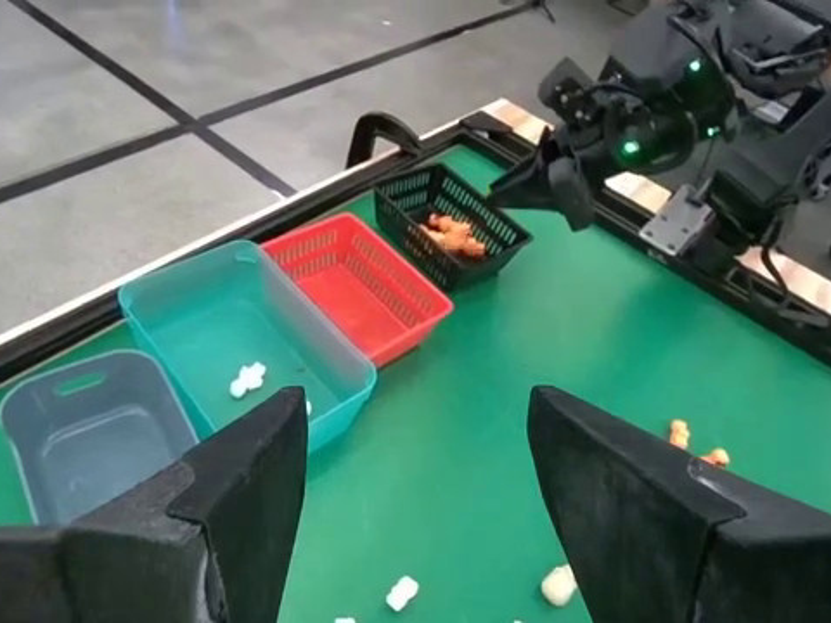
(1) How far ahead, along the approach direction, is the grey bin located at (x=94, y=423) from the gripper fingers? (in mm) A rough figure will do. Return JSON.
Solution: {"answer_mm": 270}
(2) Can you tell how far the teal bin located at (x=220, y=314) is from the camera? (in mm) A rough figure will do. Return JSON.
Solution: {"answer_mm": 513}
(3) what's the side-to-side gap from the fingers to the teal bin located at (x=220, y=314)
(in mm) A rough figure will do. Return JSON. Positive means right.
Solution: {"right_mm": -145}
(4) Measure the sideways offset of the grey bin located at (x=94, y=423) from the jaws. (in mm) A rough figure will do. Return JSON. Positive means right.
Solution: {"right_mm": -216}
